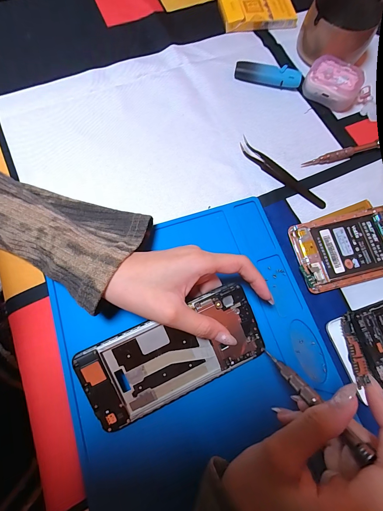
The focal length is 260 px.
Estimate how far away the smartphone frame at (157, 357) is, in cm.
22.1
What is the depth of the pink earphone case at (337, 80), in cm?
32.6
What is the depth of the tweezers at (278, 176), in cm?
29.4
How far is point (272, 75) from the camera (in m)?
0.33
